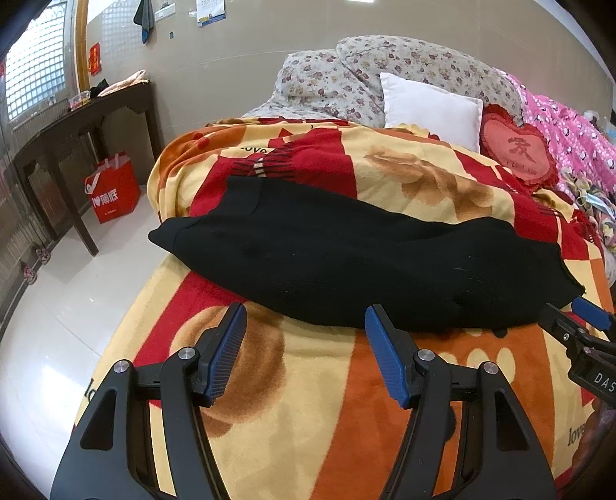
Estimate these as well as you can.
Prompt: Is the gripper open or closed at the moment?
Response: It is open.

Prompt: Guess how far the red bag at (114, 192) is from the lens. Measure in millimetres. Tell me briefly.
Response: Around 1074 mm.

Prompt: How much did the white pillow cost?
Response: I can't tell the white pillow's price from a photo.

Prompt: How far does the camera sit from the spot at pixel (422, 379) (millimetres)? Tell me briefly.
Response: Roughly 65 mm.

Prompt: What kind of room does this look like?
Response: It looks like a bedroom with a bed, a dark side table and a shiny white floor.

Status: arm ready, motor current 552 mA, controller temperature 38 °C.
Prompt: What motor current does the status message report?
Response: The reported motor current is 552 mA.

